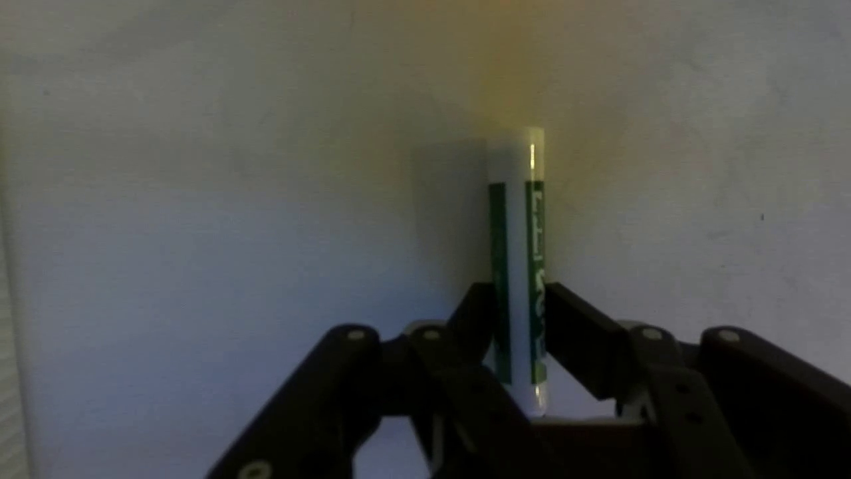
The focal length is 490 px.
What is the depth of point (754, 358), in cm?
11.2
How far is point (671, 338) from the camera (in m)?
0.122
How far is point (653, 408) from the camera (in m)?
0.090
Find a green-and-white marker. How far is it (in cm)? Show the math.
Pixel: (515, 152)
Opposite edges: (492, 272), (544, 271)
Size in pixels = √((544 - 492)² + (272 - 271)²) = 52 px
Physical size ≈ 1.6 cm
Distance from the camera = focal length · physical size / size in pixels = 490 · 1.6 / 52 = 15.1 cm
